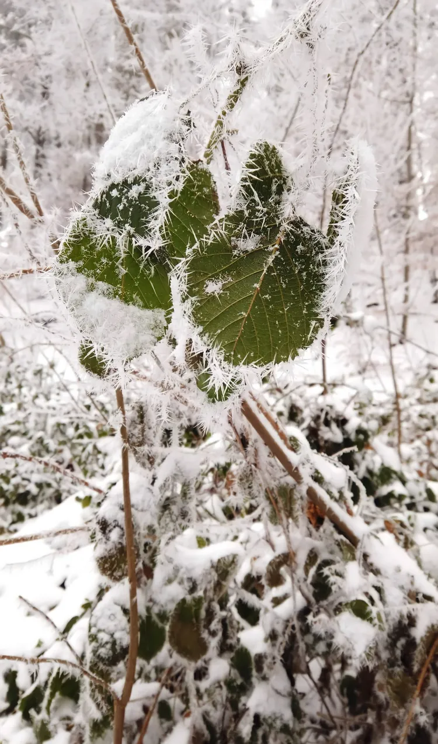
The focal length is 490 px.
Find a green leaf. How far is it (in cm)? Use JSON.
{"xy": [259, 272], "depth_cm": 14.0}
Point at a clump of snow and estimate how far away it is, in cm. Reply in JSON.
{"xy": [144, 144], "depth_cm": 14.4}
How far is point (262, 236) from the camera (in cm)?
14.3
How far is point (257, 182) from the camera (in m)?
0.146
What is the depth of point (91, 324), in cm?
14.4
